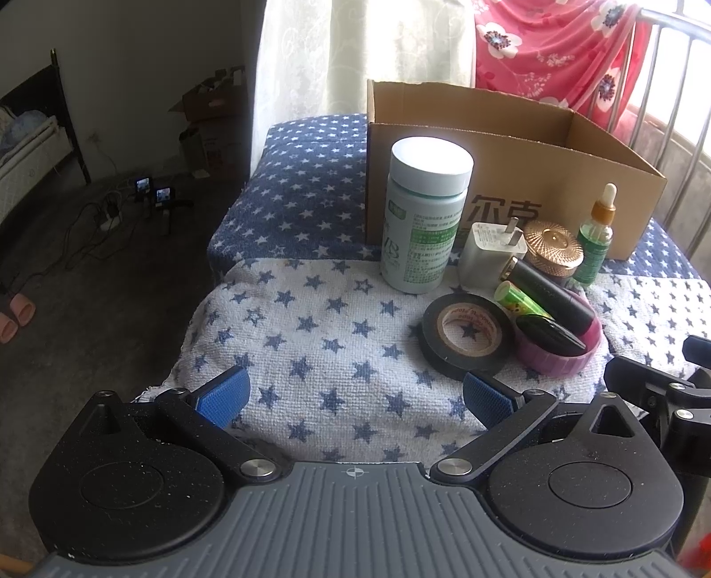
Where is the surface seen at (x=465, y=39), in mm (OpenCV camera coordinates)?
(400, -931, 919)

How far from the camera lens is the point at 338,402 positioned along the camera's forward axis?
0.19 metres

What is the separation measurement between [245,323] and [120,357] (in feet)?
2.78

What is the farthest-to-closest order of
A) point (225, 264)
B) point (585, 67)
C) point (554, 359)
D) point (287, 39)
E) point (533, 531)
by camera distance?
1. point (585, 67)
2. point (287, 39)
3. point (225, 264)
4. point (554, 359)
5. point (533, 531)

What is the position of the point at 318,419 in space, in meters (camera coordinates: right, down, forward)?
(-0.022, 0.073, 0.183)

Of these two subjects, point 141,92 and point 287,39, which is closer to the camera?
point 287,39

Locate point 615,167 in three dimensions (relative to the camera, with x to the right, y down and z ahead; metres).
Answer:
(0.226, -0.110, 0.211)

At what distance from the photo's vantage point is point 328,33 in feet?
1.88

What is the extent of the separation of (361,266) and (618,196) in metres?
0.26

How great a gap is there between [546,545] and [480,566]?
1.2cm

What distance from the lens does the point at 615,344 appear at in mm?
211

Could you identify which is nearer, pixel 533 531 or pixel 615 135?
pixel 533 531

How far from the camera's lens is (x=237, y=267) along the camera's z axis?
280 millimetres

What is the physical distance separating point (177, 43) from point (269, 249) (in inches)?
70.55

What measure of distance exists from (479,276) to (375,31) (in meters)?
0.98

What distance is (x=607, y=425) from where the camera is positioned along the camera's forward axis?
0.07m

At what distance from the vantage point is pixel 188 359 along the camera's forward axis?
22.5 cm

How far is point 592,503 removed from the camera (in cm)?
4.2

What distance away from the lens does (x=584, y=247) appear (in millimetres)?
236

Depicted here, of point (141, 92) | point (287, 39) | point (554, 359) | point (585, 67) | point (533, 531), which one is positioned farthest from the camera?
point (141, 92)

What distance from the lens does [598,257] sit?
0.763ft

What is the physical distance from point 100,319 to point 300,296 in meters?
1.03

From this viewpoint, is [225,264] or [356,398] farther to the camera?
[225,264]
